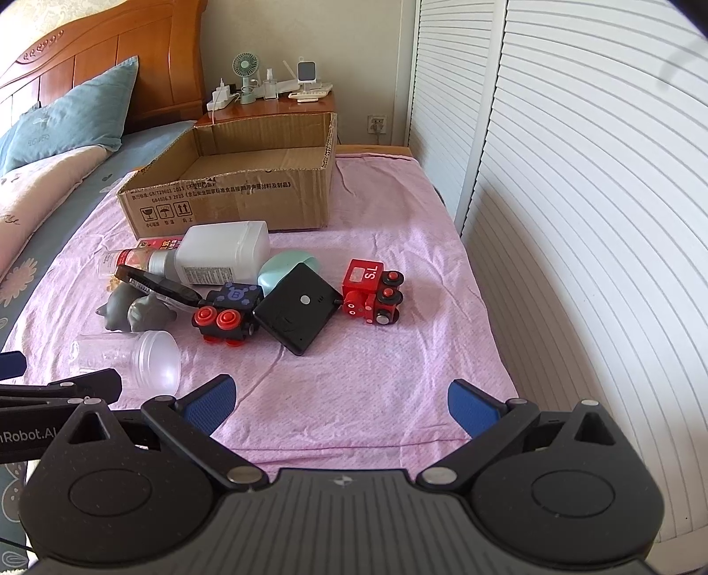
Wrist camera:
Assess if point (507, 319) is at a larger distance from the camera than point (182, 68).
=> nope
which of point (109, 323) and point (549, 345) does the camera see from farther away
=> point (549, 345)
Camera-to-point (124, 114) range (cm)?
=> around 84.5 cm
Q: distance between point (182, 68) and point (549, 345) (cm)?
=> around 136.8 cm
